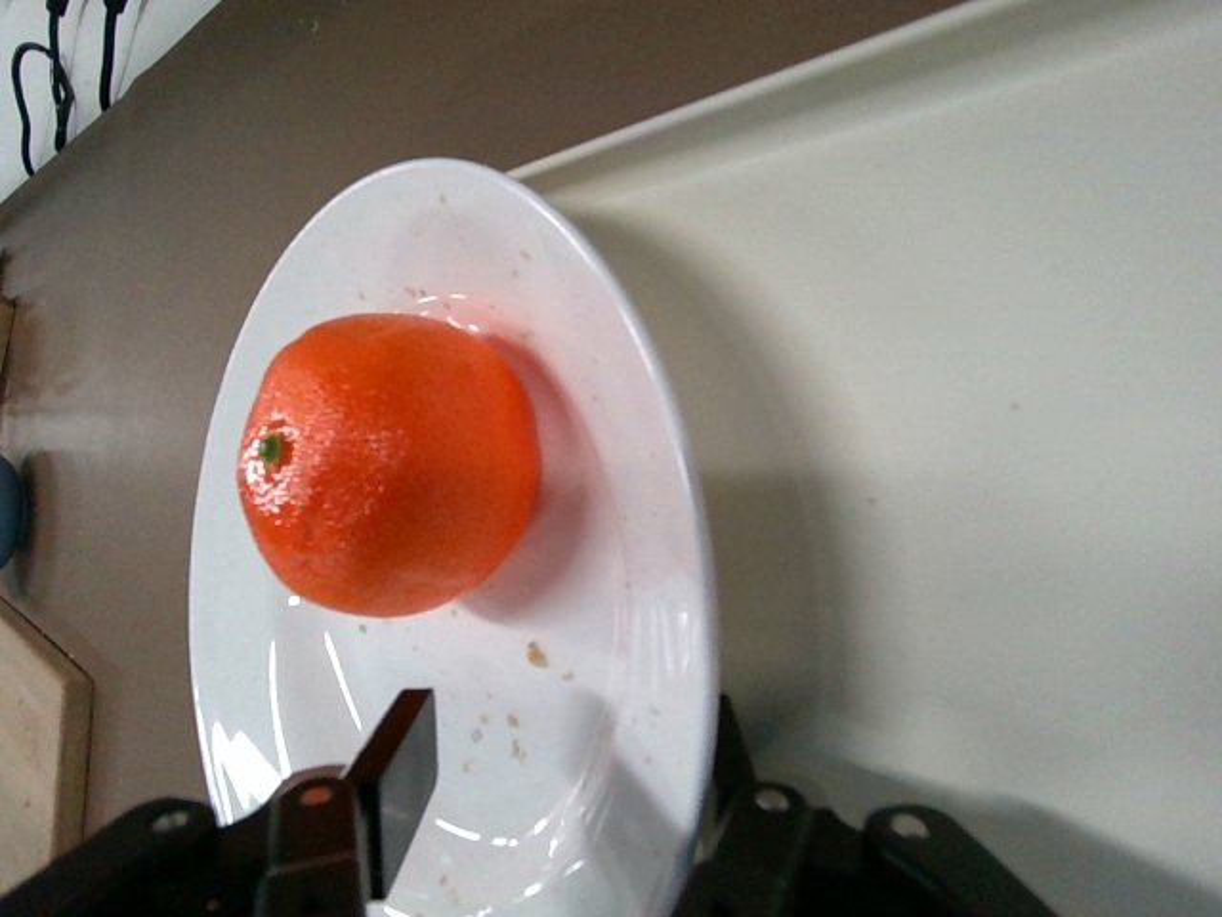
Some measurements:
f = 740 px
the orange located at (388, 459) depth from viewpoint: 6.1in.
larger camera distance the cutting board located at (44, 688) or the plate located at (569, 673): The cutting board.
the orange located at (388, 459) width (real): 2.6in.
